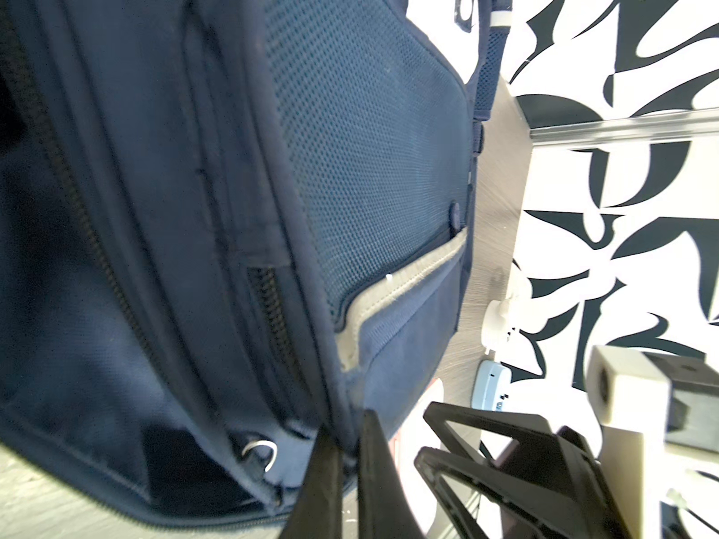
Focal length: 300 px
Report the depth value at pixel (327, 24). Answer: About 0.075m from the camera.
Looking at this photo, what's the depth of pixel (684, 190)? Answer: The camera is 0.556m from pixel (684, 190).
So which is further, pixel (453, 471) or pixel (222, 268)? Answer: Farther: pixel (453, 471)
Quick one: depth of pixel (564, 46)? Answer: Approximately 0.454m.
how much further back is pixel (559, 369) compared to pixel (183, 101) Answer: Something like 0.585m.
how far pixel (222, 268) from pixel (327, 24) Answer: About 0.063m.
